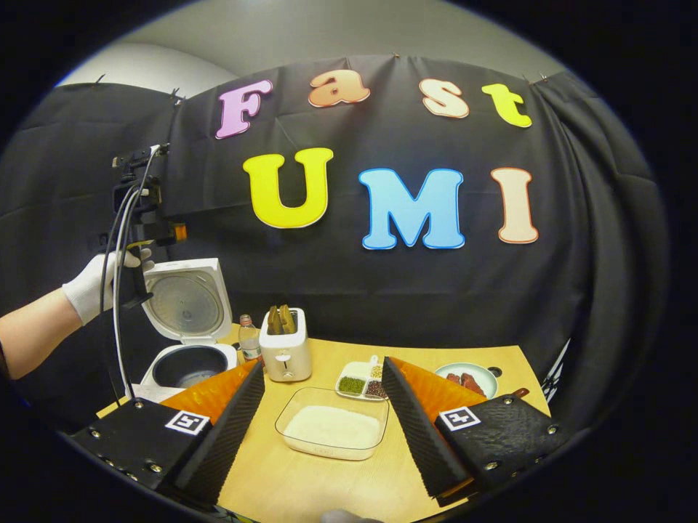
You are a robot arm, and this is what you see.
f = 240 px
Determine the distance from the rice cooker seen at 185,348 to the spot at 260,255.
47.5 centimeters.
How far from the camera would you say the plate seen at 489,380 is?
46.7 centimeters.
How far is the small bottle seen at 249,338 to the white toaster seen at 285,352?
10.9 centimeters.
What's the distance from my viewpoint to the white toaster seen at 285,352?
50.5 centimeters.
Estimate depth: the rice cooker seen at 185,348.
42.5 centimeters.
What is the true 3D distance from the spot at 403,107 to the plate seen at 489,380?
100.2 centimeters.
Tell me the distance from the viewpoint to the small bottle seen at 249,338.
52.9 centimeters.
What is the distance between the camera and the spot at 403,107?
65.0 centimeters.
